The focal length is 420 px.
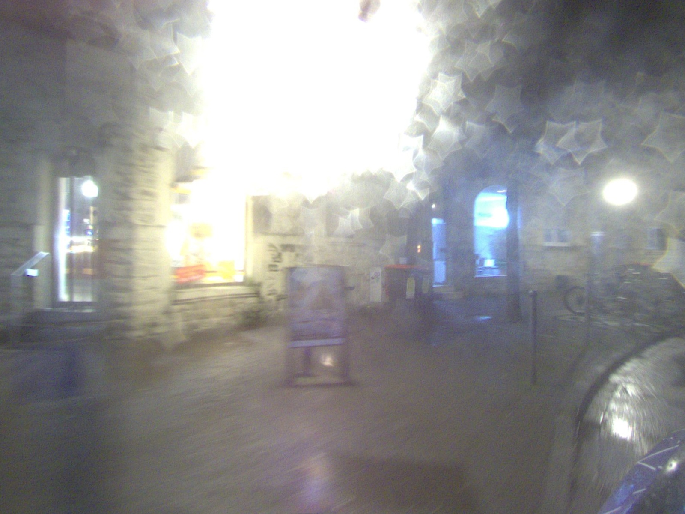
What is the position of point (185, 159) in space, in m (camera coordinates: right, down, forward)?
(-2.47, -1.47, 6.47)

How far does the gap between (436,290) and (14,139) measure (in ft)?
34.9

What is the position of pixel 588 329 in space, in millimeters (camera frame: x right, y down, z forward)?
(4597, 1304, 8369)

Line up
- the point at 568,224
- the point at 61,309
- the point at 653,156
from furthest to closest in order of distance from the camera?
the point at 653,156 → the point at 568,224 → the point at 61,309

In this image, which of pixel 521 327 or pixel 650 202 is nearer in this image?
pixel 521 327

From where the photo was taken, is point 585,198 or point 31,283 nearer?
point 31,283

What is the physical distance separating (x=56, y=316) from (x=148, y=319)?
1.42 m

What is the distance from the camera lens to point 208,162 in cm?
622

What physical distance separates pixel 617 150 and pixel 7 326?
22364 millimetres

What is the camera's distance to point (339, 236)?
9.83 meters

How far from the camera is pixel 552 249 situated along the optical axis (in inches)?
664

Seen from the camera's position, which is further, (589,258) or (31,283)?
(589,258)

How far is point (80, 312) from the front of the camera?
6.05 metres

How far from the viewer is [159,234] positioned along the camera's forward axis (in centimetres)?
628

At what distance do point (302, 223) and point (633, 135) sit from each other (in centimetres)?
1774

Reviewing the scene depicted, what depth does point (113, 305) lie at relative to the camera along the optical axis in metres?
6.02

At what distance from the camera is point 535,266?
1647 centimetres

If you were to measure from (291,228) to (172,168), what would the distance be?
9.53ft

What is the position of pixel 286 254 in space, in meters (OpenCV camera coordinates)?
(-1.16, -0.04, 8.66)

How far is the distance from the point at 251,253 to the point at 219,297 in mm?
1170

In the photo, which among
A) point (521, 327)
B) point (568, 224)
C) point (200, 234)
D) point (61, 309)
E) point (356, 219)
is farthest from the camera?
point (568, 224)

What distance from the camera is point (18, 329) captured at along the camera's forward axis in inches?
230

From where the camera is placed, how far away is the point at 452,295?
12.9m
